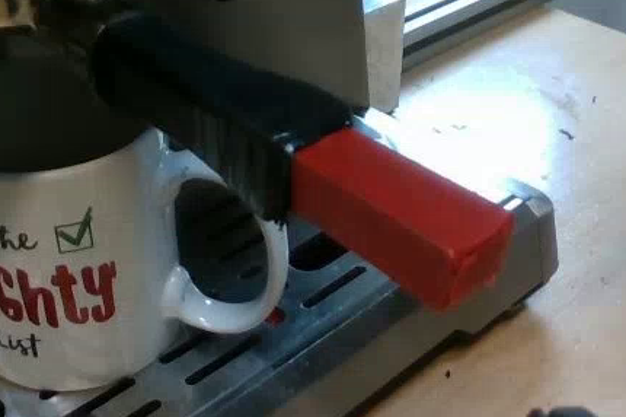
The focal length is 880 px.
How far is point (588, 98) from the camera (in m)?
0.61
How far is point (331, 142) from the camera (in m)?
0.19
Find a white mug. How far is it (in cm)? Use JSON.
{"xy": [51, 201], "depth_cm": 26.8}
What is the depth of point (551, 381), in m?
0.41
